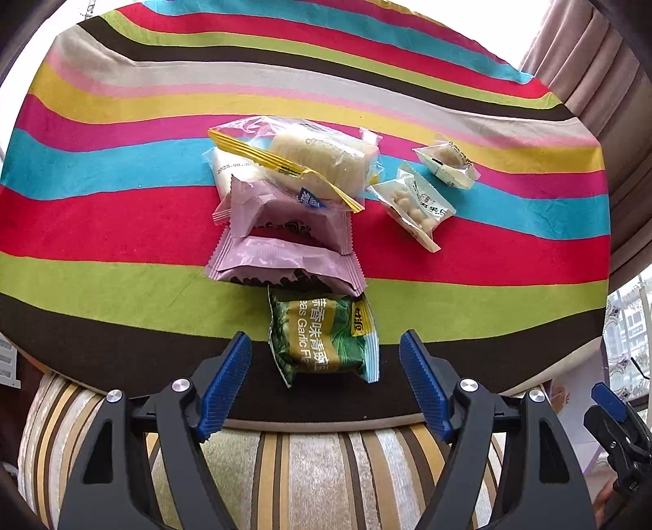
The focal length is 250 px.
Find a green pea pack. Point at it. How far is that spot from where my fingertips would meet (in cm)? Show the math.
Where the fingertips would meet: pixel (326, 336), depth ~ 13.1 cm
Green pea pack: pixel (322, 338), depth ~ 12.3 cm
Forward = object depth - fingertip depth = 12.3 - 13.1 = -0.8 cm
Right of the fingertips ~ -0.2 cm
Down from the fingertips ~ -0.1 cm
Straight-line distance = sqrt(forward**2 + right**2 + down**2) = sqrt((-0.8)**2 + (-0.2)**2 + (-0.1)**2) = 0.8 cm
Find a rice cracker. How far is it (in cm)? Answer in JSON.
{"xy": [314, 159], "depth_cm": 11.4}
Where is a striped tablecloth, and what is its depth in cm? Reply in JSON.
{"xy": [122, 228], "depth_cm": 14.0}
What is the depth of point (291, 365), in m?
0.114
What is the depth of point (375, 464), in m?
0.101
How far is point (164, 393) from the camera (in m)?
0.063
